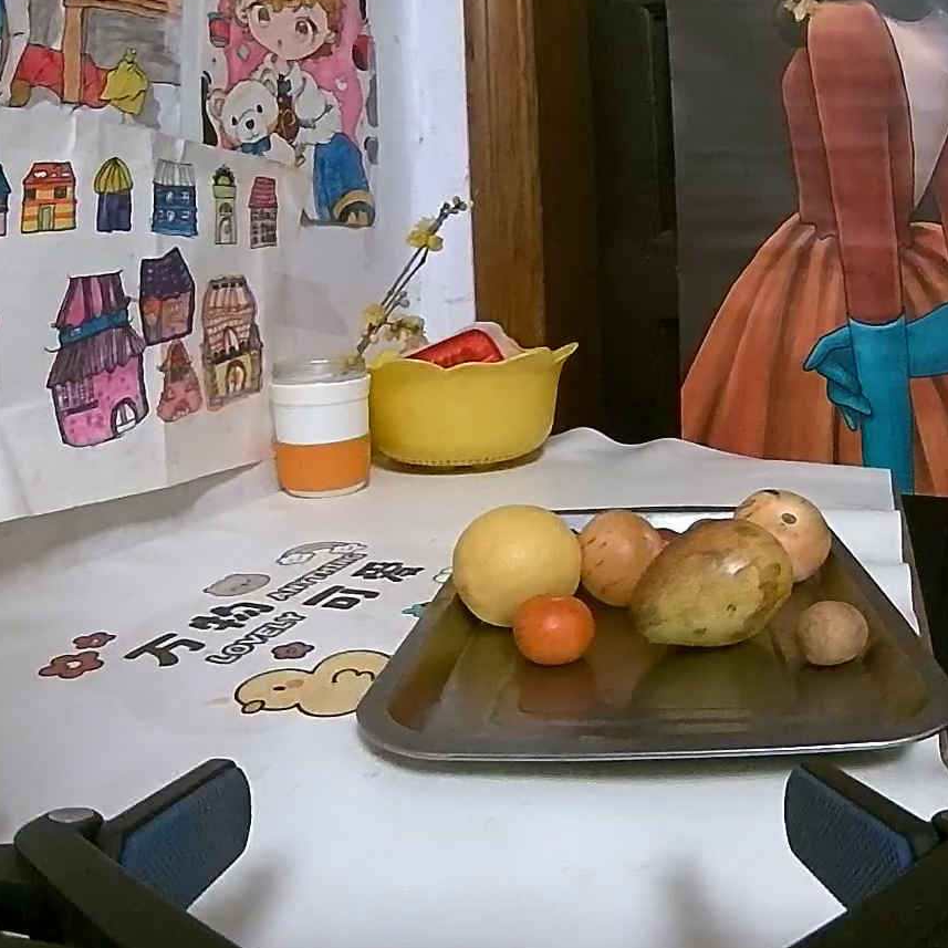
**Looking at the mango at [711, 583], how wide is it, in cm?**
The mango at [711, 583]: about 6.6 cm.

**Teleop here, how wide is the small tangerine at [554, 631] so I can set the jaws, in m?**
It's about 0.033 m across.

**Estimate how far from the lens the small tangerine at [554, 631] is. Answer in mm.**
Maybe 329 mm.

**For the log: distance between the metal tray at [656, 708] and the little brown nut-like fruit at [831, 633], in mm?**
Around 76 mm, point to point.

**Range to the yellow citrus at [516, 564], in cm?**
35.7 cm or so.

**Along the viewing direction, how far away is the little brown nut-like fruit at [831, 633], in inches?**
Around 11.9 in.

